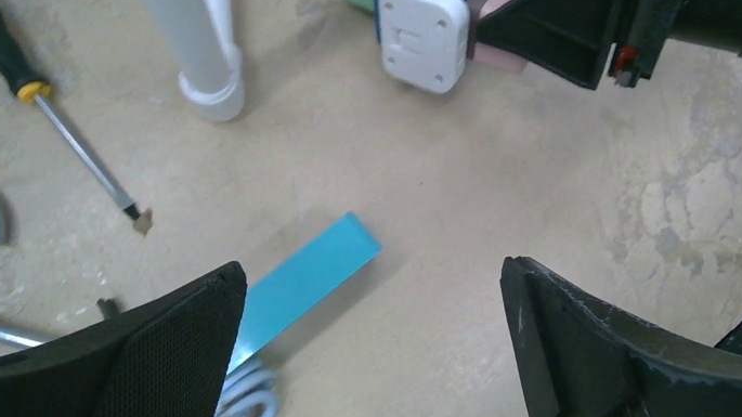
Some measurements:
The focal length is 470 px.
end effector advance needed to reach the upright white pipe @ (194, 12) (centimetres): 11
approach-axis distance from fingertips to the flat teal box @ (301, 275) (centimetres): 6
the screwdriver @ (31, 89) ahead of fingertips along the approach axis (centimetres): 15
hand lateral shift for the flat teal box @ (301, 275) (centimetres; count right as positive): -5
